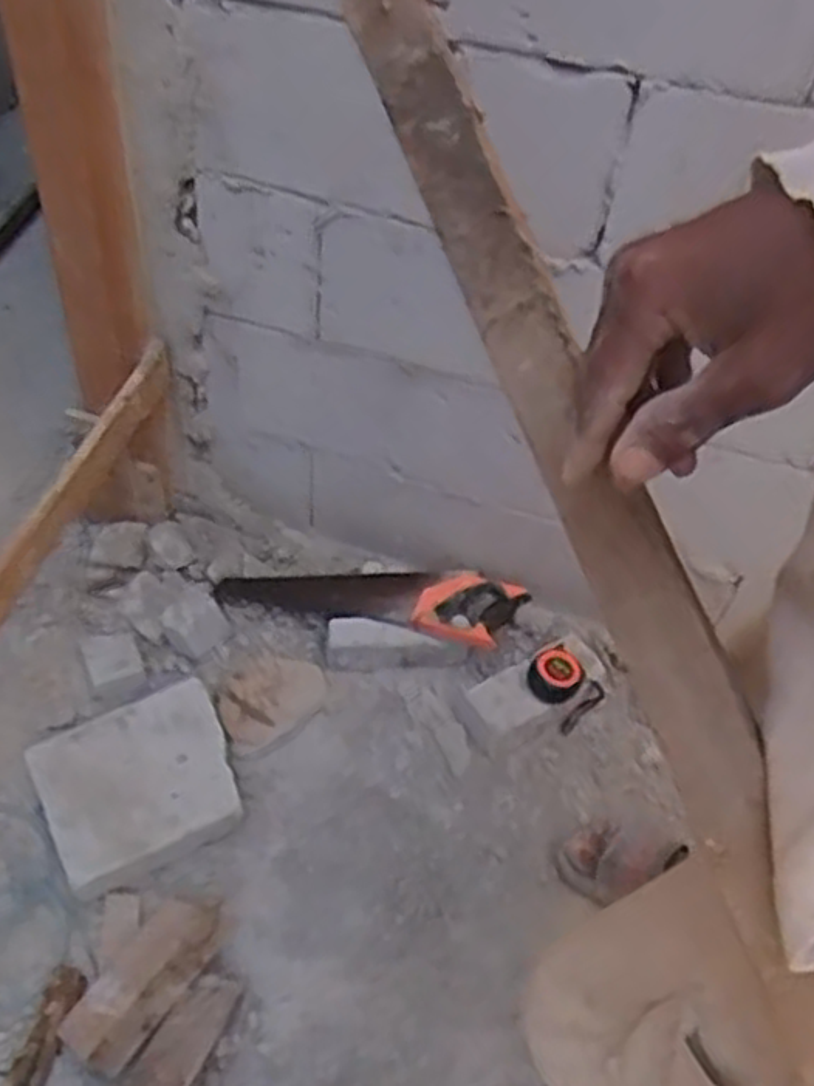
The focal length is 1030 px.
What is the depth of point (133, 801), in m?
1.293
